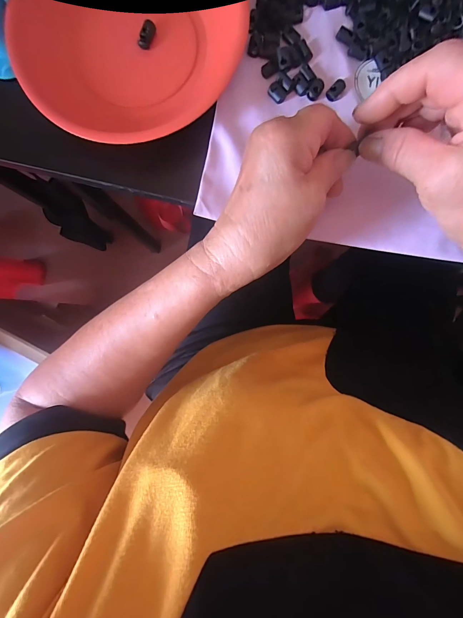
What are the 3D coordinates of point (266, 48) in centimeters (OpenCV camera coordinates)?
(3.0, -22.3, 24.7)

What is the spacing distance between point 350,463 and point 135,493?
0.119 metres

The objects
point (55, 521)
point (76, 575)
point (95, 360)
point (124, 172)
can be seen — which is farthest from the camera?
point (124, 172)

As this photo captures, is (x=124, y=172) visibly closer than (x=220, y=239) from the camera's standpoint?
No

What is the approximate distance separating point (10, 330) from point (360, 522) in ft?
2.005

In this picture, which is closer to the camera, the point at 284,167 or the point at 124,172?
the point at 284,167

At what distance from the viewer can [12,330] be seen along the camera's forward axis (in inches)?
20.99

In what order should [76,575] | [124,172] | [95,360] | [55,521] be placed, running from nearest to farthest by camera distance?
[76,575], [55,521], [95,360], [124,172]

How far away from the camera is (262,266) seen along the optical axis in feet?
0.616

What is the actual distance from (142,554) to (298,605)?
0.230 feet

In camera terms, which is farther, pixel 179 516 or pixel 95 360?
pixel 95 360

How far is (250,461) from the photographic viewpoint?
0.157m

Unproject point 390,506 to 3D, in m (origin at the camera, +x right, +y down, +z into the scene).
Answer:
(0.083, 0.103, 0.150)

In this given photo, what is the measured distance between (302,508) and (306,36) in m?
0.352

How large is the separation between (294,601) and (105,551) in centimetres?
8.6

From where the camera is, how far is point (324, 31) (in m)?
0.246

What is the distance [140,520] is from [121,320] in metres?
0.128

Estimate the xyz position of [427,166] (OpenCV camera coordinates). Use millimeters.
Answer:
(109, -79, 160)

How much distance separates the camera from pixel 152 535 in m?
0.135

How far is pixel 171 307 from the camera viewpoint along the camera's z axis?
0.203 m

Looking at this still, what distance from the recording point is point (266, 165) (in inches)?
6.48

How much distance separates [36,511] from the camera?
0.155 meters

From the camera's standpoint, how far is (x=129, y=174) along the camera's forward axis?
27.0 centimetres
